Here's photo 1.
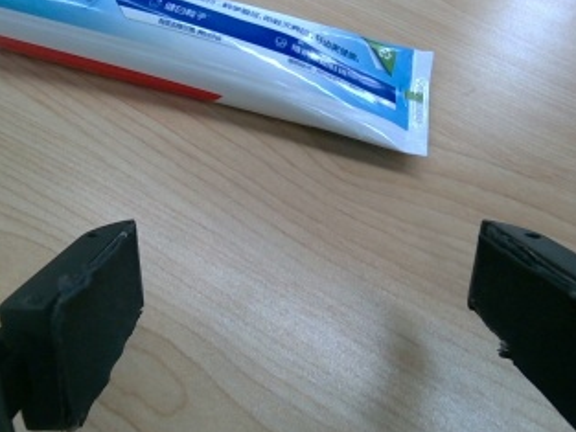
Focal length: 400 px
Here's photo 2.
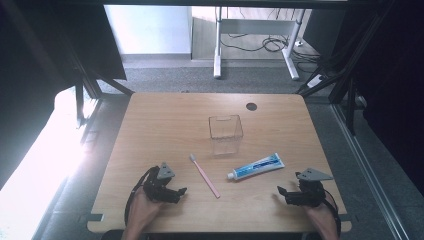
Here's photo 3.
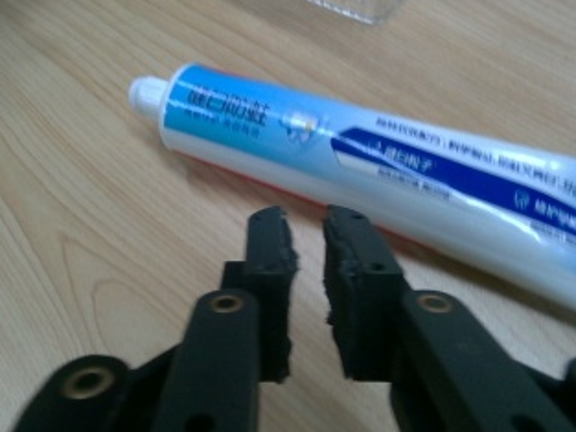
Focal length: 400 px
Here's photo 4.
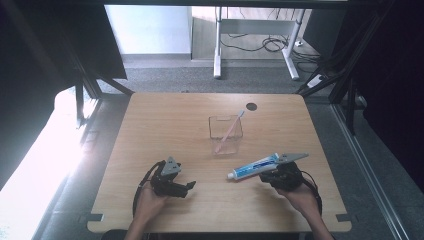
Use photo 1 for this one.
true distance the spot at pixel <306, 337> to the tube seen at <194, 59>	4.1 inches
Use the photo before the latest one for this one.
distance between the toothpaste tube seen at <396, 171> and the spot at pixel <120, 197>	4.7 inches
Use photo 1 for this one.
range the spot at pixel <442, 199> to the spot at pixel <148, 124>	4.5 inches
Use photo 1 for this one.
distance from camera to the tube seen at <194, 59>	5.6 inches
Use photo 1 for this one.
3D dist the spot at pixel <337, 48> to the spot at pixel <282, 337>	4.4 inches
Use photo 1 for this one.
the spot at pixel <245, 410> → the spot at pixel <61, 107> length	5.3 inches
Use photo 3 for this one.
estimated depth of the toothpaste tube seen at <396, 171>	5.2 inches
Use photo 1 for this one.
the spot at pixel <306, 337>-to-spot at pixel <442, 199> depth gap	1.2 inches
